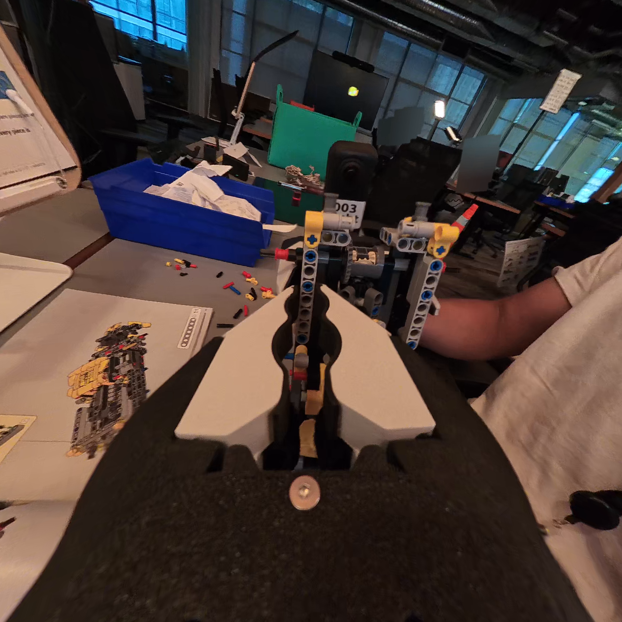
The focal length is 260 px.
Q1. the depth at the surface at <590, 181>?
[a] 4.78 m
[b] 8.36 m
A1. [a] 4.78 m

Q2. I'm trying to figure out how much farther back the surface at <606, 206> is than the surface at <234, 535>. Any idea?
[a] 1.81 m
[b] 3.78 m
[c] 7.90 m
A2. [a] 1.81 m

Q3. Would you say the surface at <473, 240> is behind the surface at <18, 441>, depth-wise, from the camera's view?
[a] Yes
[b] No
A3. [a] Yes

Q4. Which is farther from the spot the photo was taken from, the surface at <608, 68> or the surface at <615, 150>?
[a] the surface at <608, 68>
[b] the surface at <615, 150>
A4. [b] the surface at <615, 150>

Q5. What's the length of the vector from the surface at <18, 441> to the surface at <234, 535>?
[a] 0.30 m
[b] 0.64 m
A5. [a] 0.30 m

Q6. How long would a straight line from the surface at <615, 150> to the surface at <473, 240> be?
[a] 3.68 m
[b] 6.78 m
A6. [a] 3.68 m

